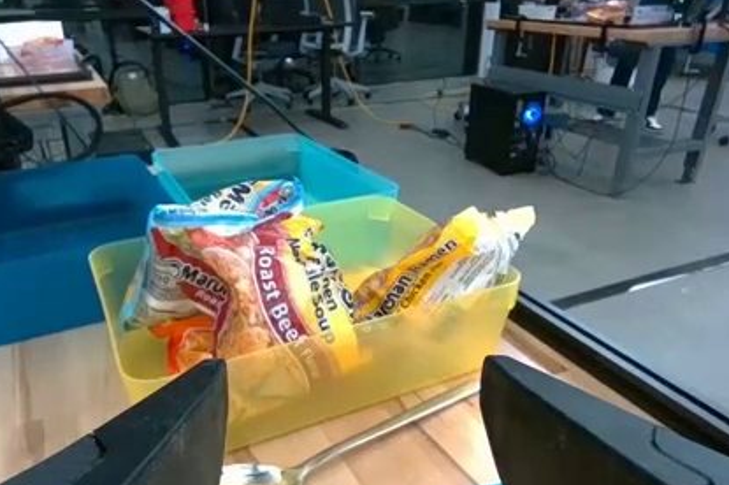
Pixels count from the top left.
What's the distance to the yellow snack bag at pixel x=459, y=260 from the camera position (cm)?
About 32.9 centimetres from the camera.
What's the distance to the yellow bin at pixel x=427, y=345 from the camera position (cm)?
About 34.6 centimetres from the camera.
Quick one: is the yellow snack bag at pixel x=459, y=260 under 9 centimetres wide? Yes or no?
yes
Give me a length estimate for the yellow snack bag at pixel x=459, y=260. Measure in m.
Around 0.111 metres, longest side.
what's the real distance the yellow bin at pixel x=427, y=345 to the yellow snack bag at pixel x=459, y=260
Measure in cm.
Around 5.5 centimetres.
